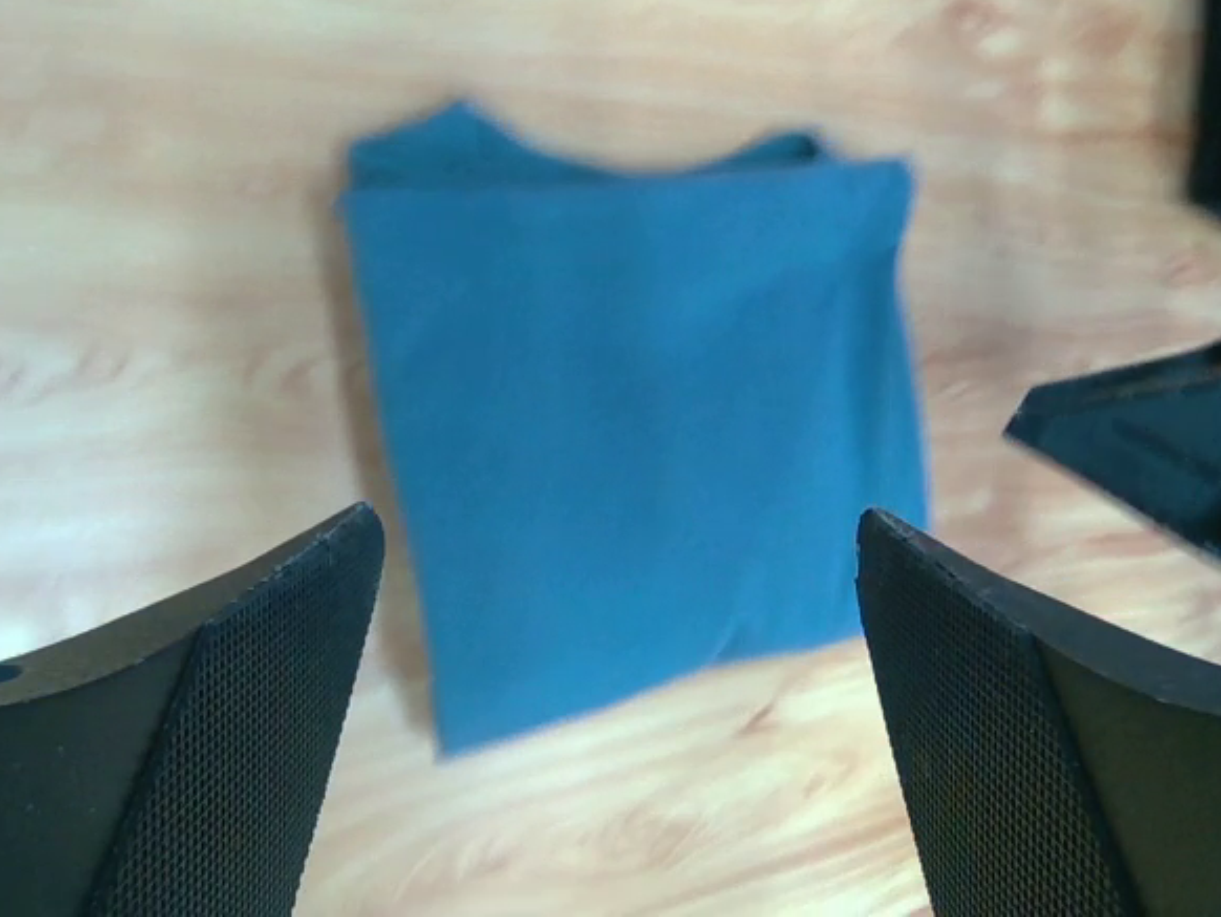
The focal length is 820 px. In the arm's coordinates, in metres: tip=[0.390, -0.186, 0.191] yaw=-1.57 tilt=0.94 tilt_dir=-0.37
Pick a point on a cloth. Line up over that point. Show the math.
Cloth: pixel (643, 376)
Where the gripper would land: (425, 472)
Error right in the image ≈ 0.084 m
Error up in the image ≈ 0.035 m
Image right, in the arm's axes = (cos(yaw), sin(yaw)) = (cos(-1.57), sin(-1.57)) = (0.001, -1.000)
Image up, in the arm's axes = (-sin(yaw), cos(yaw)) = (1.000, 0.001)
Move = error right * image right + error up * image up = 0.084 * (0.001, -1.000) + 0.035 * (1.000, 0.001) = (0.035, -0.084) m
New position = tip + move = (0.390, -0.186) + (0.035, -0.084) = (0.425, -0.270) m
Distance to move = sqrt(0.035^2 + (-0.084)^2) = 0.091 m
Lined up before moving (within 0.02 m)? 0.091 >= 0.02, so no
